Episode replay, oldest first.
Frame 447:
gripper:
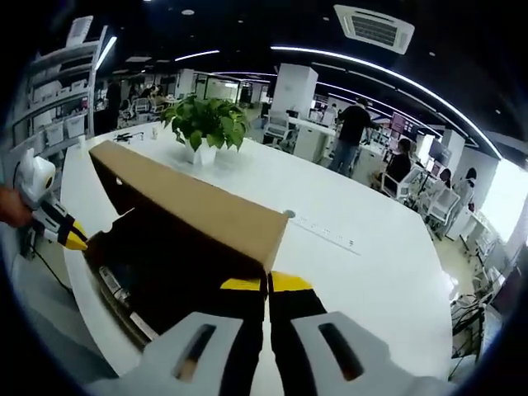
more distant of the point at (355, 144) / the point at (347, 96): The point at (347, 96)
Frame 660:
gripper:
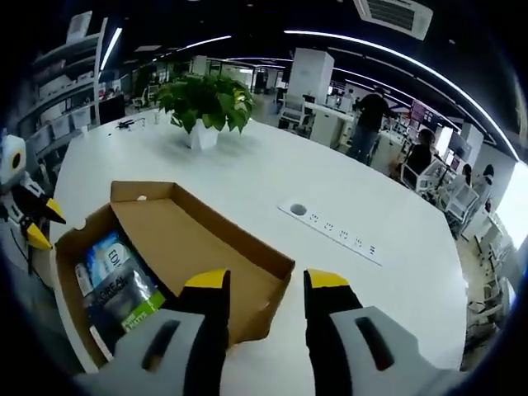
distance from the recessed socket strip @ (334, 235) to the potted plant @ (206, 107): 0.53 metres
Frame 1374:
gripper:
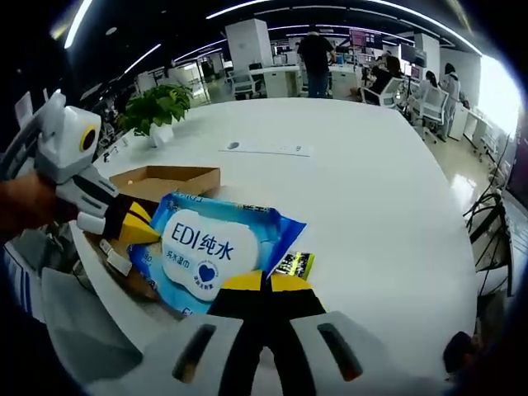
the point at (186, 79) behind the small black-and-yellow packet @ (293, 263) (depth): 4.52 metres
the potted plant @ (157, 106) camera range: 0.57 metres
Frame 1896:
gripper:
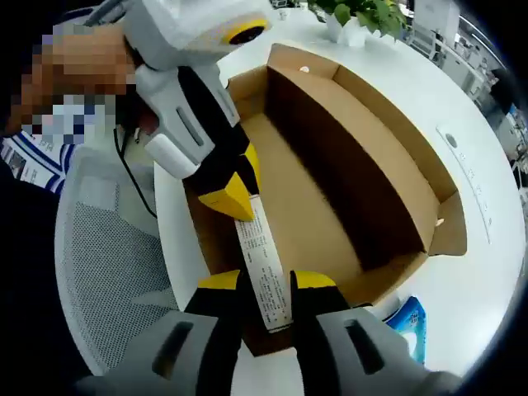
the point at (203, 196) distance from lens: 0.11 metres
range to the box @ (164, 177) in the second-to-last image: 0.45 metres
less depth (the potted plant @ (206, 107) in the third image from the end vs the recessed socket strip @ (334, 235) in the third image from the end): The recessed socket strip
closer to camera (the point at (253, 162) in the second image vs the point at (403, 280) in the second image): The point at (403, 280) in the second image
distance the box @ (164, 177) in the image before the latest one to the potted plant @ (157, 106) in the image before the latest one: 0.39 metres
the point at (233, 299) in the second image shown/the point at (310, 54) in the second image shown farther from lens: The point at (310, 54) in the second image shown
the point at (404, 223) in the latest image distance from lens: 0.11 metres
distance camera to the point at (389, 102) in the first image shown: 4.25 metres
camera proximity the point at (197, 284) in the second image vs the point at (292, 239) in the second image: The point at (197, 284) in the second image
